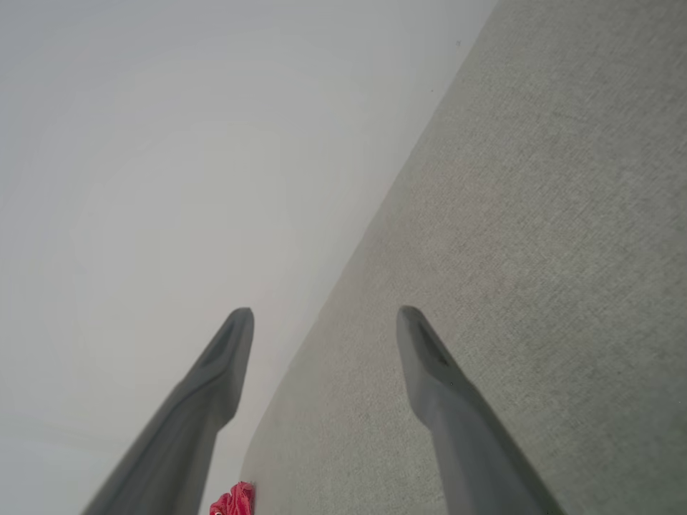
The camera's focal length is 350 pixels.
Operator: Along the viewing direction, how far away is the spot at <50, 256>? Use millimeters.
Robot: Approx. 572 millimeters
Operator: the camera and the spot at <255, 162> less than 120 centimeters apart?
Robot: Yes
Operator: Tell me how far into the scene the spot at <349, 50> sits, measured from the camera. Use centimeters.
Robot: Approx. 47.7 centimeters
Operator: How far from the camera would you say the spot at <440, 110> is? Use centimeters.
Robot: Approx. 34.9 centimeters
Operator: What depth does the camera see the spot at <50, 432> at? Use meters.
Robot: Approx. 0.816 meters
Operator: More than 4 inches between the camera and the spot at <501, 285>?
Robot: Yes
